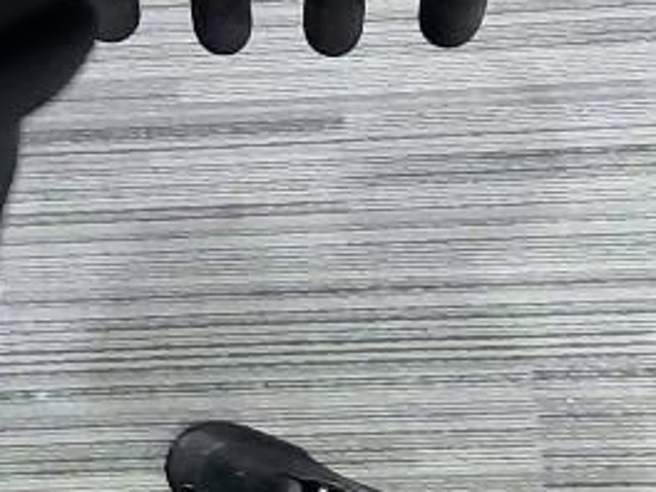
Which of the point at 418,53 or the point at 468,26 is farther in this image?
the point at 418,53

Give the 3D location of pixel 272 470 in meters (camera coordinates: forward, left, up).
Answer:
(0.535, 0.038, -0.150)

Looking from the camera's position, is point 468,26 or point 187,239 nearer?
point 468,26

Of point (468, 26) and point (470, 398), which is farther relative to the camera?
point (470, 398)

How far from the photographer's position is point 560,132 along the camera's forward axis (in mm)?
609

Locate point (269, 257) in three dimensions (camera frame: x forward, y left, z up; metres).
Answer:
(0.591, 0.044, -0.008)

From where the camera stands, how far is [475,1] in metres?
0.178

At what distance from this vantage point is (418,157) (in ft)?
1.985

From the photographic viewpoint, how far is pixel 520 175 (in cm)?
60.3

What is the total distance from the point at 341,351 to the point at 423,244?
100 millimetres

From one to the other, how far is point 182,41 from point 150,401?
0.929 feet

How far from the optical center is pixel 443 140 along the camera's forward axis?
23.93 inches

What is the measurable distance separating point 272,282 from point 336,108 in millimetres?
146

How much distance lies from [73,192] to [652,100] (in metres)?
0.449

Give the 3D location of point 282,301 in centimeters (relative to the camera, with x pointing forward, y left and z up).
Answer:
(58.4, 3.5, -4.1)

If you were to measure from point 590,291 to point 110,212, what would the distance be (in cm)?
36.1

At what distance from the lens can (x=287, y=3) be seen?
627mm

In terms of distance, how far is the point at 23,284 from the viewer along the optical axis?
0.587m

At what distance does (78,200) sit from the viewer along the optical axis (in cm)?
59.8

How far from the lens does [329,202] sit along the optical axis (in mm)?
598

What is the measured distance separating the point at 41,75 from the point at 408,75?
57.6 cm
